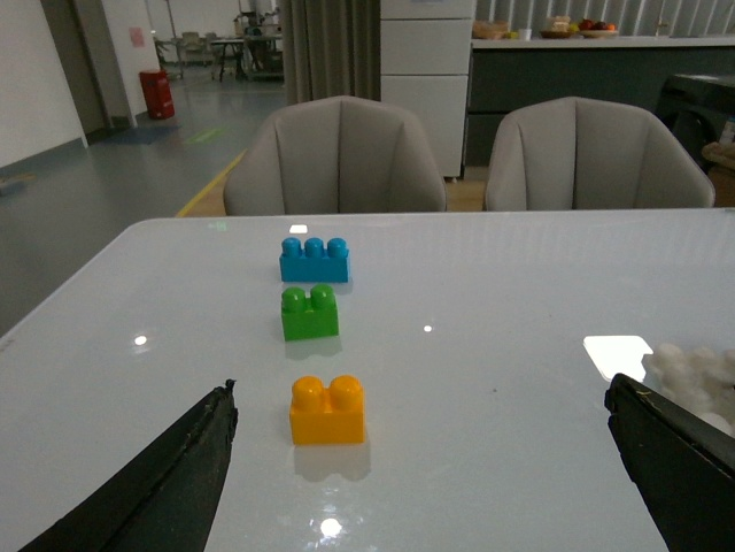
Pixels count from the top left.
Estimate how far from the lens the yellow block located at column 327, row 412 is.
Approx. 38.2 cm.
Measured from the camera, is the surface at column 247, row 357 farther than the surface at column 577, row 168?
No.
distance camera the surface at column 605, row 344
Approx. 51.9 cm.
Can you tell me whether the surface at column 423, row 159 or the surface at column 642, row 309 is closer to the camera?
The surface at column 642, row 309.
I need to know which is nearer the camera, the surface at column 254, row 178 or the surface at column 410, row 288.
The surface at column 410, row 288.
